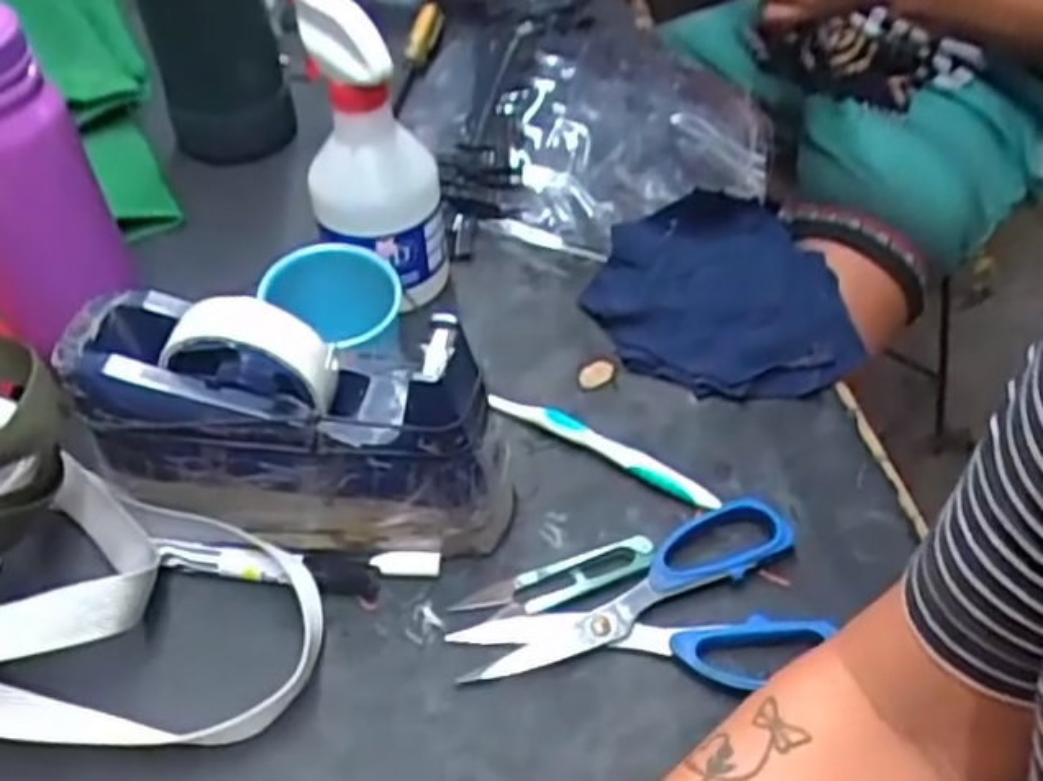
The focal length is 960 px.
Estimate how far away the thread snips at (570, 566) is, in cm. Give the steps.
Edges: (449, 611), (652, 544)
Physical size across the line of sight: about 10.5 cm
Size in the image = sqrt((652 - 449)^2 + (611 - 544)^2) = 214 px
Distance = focal length * physical size / size in the image = 960 * 10.5 / 214 = 47.1 cm
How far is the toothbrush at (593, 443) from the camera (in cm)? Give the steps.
Edges: (490, 393), (720, 506)
Physical size across the line of sight: about 14.1 cm
Size in the image = sqrt((720 - 490)^2 + (506 - 393)^2) = 256 px
Distance = focal length * physical size / size in the image = 960 * 14.1 / 256 = 52.9 cm
